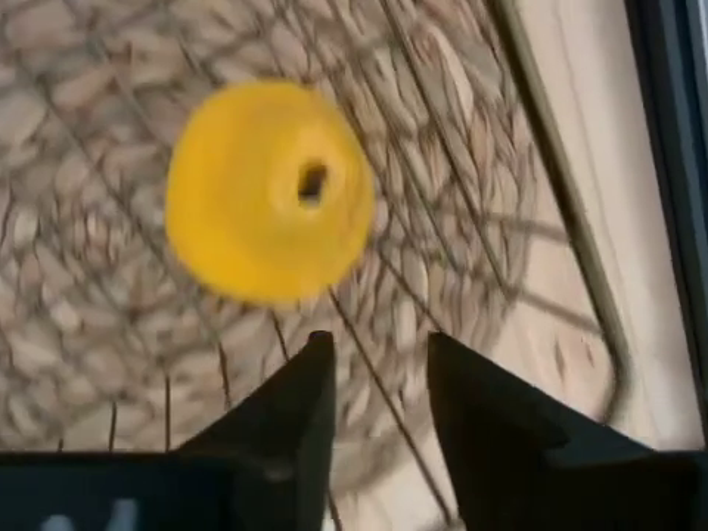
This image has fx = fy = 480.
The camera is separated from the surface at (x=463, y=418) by 83 millimeters.
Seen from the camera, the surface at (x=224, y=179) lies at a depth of 142 millimeters.
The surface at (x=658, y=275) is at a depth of 285 millimeters.
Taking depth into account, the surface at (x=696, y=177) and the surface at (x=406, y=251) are 159 millimeters apart.
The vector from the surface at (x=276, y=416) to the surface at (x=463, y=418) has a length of 35 millimeters.
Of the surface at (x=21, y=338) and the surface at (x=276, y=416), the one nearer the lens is the surface at (x=276, y=416).
